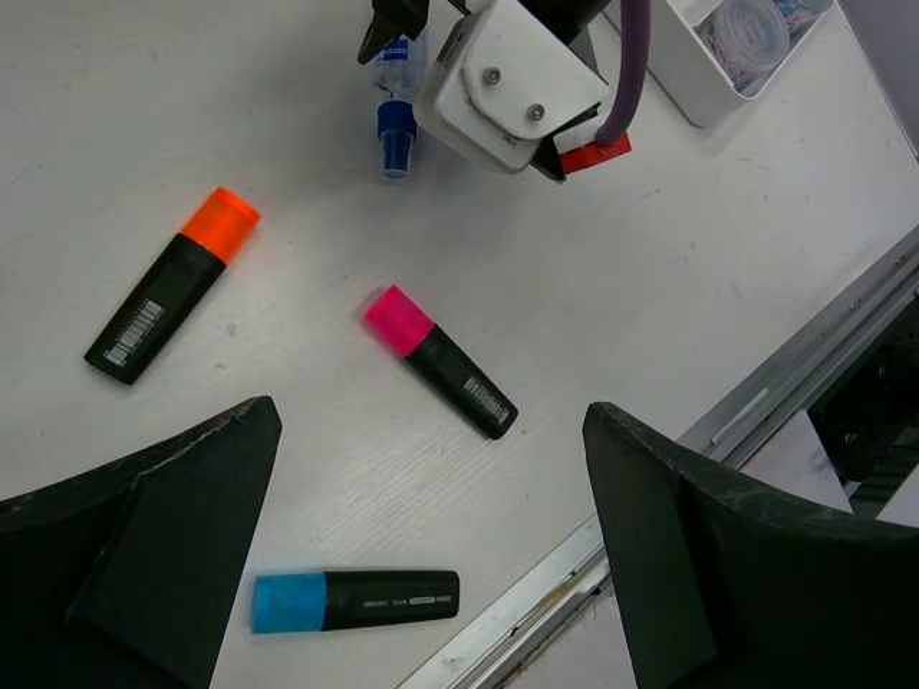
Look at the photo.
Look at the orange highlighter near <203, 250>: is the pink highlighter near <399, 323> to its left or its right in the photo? right
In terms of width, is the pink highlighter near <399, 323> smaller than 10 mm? no
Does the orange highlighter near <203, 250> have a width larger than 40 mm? no
